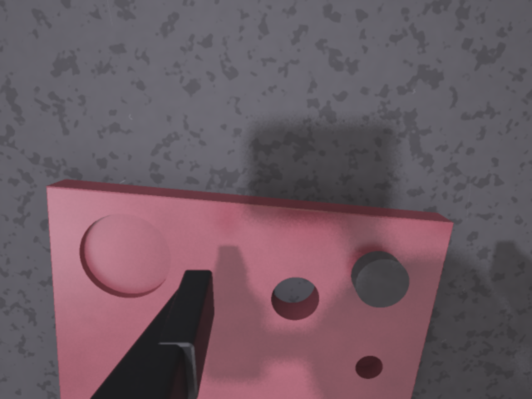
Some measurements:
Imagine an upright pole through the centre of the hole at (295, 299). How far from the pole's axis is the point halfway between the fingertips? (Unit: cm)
3.6
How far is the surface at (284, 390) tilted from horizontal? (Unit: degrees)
0
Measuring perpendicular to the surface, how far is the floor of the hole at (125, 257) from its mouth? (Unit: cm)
0.4
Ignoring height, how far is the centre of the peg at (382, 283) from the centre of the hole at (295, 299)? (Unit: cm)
3.6
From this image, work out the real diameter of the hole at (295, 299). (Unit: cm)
2.1
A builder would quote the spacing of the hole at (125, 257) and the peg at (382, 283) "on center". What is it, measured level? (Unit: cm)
10.5
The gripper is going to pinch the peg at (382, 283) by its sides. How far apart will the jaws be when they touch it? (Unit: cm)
2.1
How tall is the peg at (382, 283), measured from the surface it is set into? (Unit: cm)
0.8
